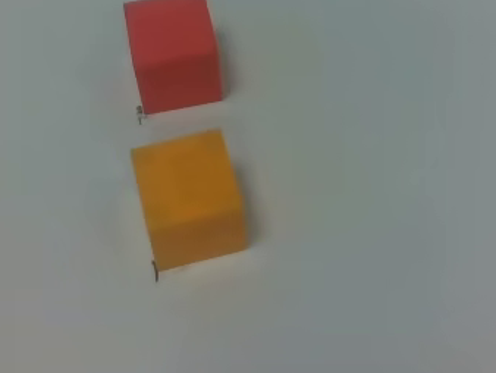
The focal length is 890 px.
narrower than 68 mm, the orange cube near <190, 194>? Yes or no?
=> yes
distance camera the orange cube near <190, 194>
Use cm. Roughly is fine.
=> about 37 cm
